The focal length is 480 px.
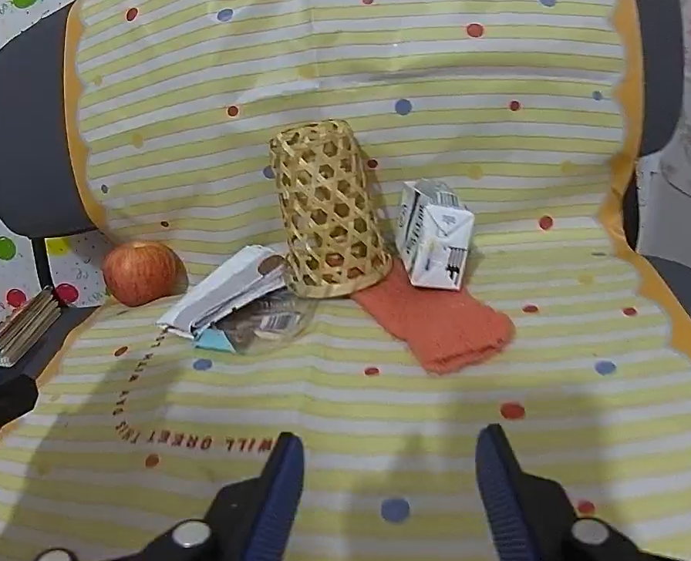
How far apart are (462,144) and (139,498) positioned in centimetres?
38.1

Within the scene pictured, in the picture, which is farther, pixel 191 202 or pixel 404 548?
pixel 191 202

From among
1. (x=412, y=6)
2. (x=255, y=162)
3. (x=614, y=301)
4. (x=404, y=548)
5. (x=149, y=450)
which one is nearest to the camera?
(x=404, y=548)

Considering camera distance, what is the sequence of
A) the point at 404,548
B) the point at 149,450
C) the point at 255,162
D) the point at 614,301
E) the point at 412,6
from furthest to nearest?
the point at 255,162 > the point at 412,6 > the point at 614,301 > the point at 149,450 > the point at 404,548

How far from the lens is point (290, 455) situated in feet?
0.353

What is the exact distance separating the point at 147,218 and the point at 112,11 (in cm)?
23.5

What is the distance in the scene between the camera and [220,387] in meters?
0.315

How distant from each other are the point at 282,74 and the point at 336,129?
90 mm

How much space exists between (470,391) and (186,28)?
0.398 m

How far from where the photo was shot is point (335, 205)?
1.194 feet

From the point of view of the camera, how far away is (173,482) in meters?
0.250

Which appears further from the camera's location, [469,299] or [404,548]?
[469,299]

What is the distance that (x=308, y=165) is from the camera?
1.156 ft

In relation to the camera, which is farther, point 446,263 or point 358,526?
point 446,263

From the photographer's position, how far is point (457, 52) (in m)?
0.373

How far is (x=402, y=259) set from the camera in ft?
1.381

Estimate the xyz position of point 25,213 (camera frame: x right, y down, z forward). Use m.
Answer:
(-0.398, -0.093, 0.490)

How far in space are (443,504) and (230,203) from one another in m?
0.340

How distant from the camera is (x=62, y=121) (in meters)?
0.441

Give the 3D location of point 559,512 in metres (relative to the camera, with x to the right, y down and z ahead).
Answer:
(0.041, 0.044, 0.077)

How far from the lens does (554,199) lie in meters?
0.435

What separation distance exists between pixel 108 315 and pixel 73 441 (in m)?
0.193

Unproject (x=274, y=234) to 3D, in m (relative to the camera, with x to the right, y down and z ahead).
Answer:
(-0.072, -0.047, 0.477)
